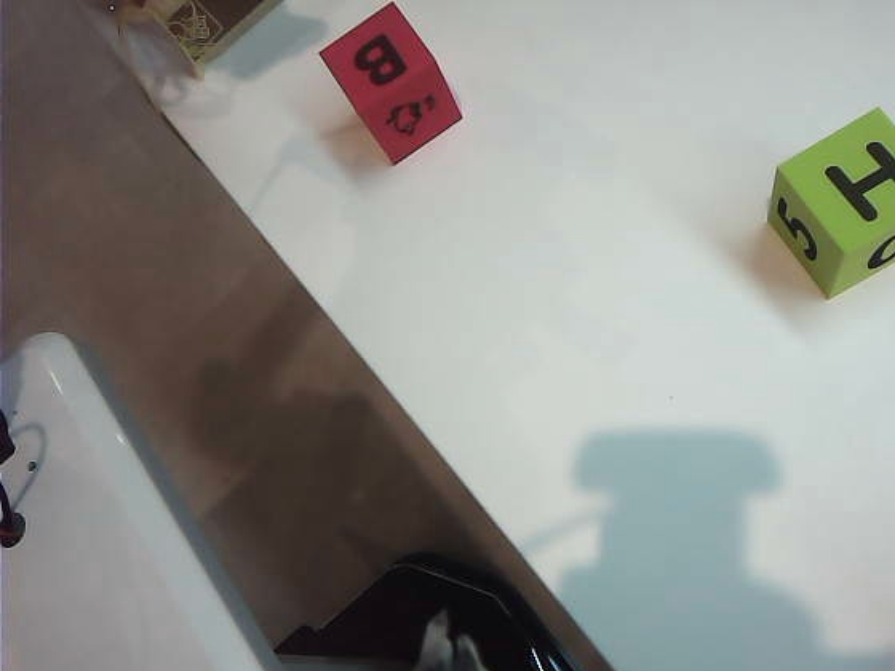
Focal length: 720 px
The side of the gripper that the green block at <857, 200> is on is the right.
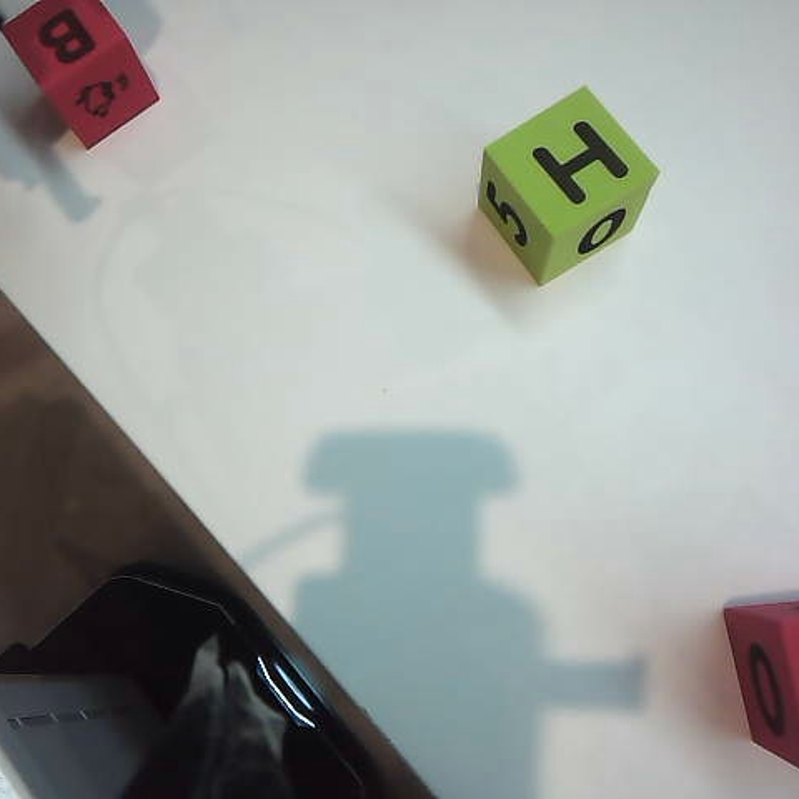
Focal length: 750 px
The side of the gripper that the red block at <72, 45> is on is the left.
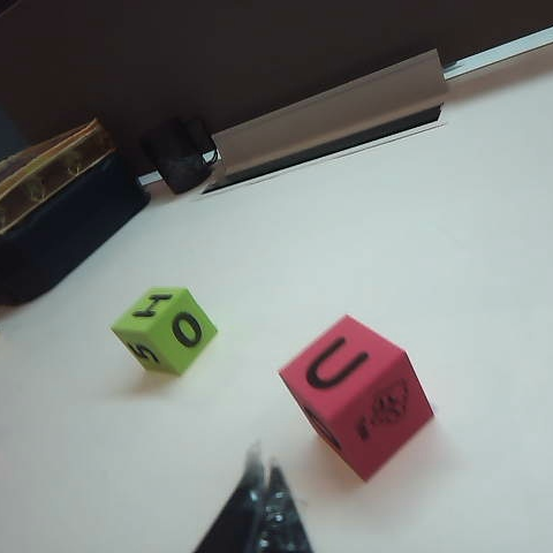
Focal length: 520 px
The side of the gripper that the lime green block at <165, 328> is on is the left.
